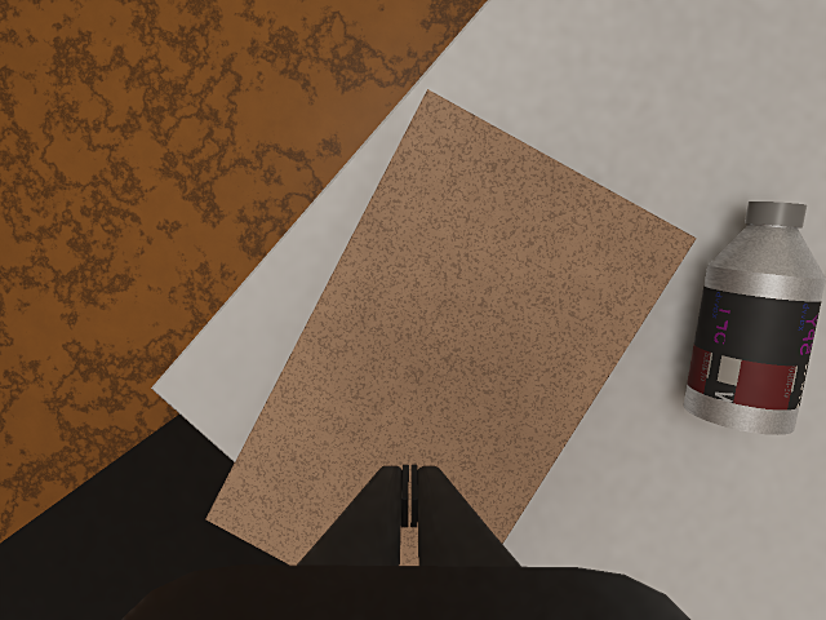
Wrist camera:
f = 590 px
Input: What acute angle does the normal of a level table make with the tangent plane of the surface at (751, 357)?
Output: About 66°
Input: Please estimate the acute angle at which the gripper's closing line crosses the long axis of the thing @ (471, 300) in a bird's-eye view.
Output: About 62°
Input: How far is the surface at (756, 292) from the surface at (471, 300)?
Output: About 16.9 centimeters
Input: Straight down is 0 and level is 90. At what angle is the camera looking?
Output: About 10°
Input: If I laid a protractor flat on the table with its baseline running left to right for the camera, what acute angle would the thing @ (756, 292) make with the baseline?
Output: About 85°
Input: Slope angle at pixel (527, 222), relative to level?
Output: About 0°
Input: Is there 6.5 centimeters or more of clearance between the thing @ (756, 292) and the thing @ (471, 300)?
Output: No
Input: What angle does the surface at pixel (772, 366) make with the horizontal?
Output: About 3°
